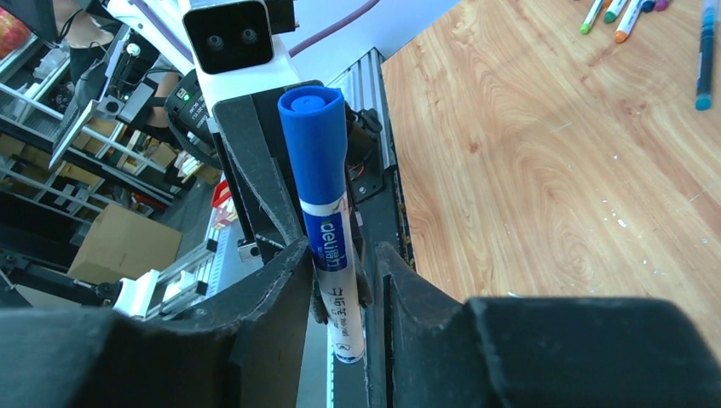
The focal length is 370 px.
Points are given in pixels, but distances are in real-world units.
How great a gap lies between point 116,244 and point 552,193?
3612 mm

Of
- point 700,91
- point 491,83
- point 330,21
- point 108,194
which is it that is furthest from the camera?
point 108,194

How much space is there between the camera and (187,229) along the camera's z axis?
11.785ft

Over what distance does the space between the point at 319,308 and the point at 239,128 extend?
0.101m

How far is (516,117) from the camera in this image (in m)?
0.451

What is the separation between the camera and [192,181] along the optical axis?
164.25 inches

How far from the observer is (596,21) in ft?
1.434

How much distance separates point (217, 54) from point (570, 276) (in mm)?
331

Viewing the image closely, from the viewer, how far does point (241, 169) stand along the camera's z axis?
0.182 meters

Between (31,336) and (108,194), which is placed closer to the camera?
(31,336)

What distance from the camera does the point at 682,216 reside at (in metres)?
0.293

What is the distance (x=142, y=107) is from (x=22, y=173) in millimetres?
4542

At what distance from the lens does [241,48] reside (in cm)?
19.4

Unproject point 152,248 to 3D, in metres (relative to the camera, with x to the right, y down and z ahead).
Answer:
(-1.932, 0.411, 3.354)

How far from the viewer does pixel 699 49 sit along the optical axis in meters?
0.343

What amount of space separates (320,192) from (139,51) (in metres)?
0.831

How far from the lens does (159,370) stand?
0.133 feet

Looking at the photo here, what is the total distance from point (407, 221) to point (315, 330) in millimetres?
200

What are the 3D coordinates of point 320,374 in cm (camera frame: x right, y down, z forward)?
(-5.1, 21.9, 46.9)

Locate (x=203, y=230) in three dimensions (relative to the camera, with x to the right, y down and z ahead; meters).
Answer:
(-1.418, 0.238, 3.278)

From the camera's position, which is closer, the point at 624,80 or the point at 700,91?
the point at 700,91

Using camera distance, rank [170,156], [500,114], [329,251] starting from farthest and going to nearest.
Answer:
[170,156] → [500,114] → [329,251]

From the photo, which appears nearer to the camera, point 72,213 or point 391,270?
point 391,270
